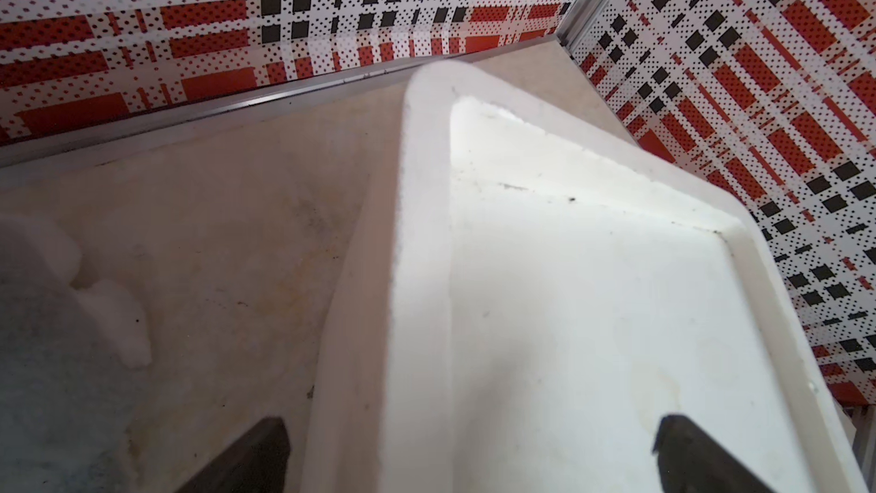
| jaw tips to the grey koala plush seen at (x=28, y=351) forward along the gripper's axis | 8 centimetres |
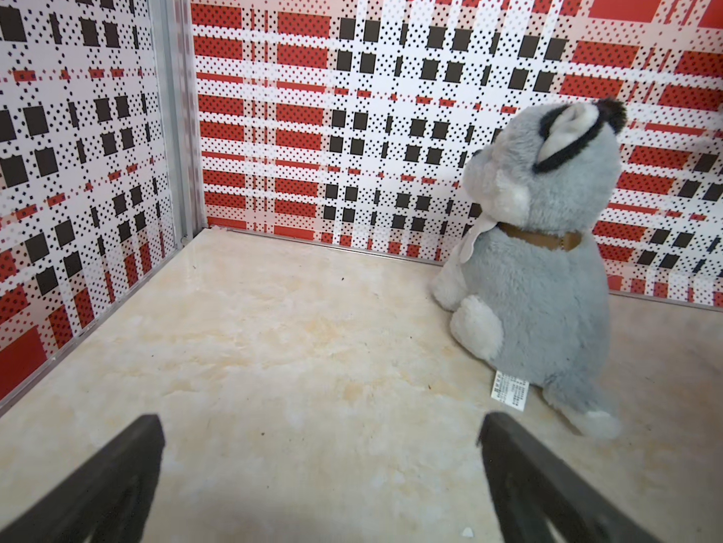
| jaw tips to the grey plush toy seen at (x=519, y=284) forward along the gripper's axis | 18 centimetres |
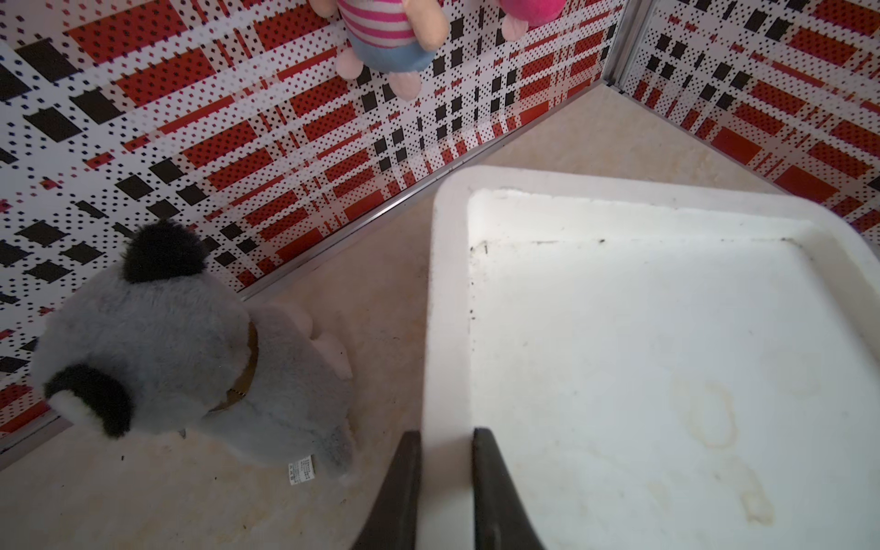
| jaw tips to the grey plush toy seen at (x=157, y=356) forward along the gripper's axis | 9 centimetres |
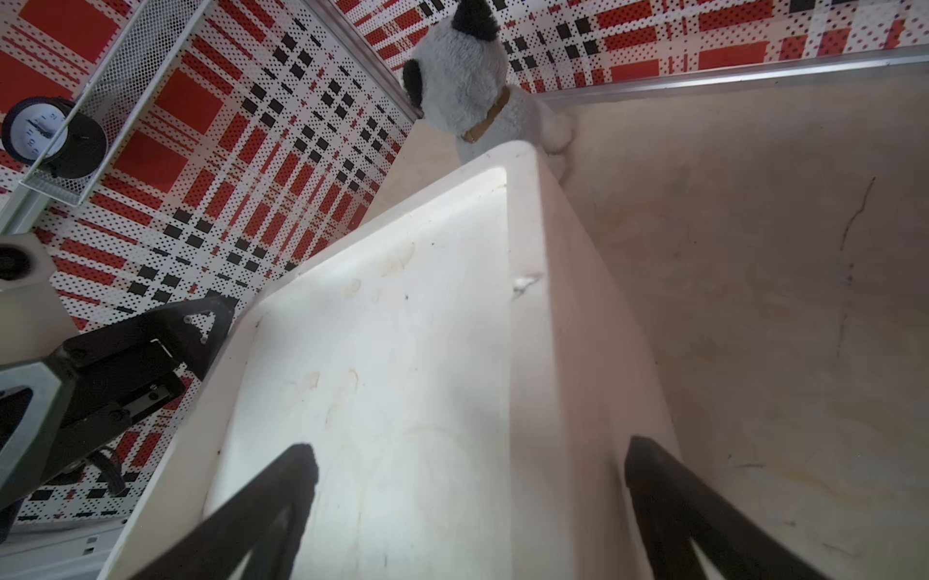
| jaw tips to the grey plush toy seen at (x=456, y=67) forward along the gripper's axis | 35 centimetres |
